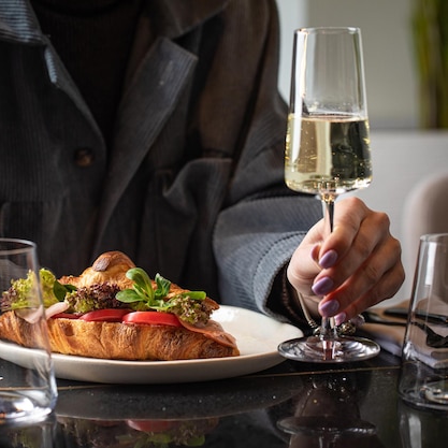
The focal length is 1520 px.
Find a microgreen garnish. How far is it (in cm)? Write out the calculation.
Location: (150, 292)
Opposite edges: (119, 291), (204, 298)
Size in pixels = √((204 - 119)² + (298 - 291)²) = 85 px
True size ≈ 5.9 cm
Depth = focal length × true size / size in pixels = 1520 × 5.9 / 85 = 105.5 cm
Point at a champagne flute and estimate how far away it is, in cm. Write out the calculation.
Location: (327, 153)
Opposite edges: (327, 30), (330, 359)
Size in pixels = √((330 - 327)² + (359 - 30)²) = 329 px
True size ≈ 23.6 cm
Depth = focal length × true size / size in pixels = 1520 × 23.6 / 329 = 109.0 cm
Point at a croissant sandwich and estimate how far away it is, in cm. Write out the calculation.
Location: (119, 316)
Opposite edges: (1, 303), (233, 337)
Size in pixels = √((233 - 1)² + (337 - 303)²) = 234 px
True size ≈ 16.0 cm
Depth = focal length × true size / size in pixels = 1520 × 16.0 / 234 = 103.9 cm
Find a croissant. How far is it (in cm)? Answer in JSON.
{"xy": [119, 331], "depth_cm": 101.8}
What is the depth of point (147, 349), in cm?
102.5
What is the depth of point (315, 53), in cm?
109.7
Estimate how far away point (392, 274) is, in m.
1.153
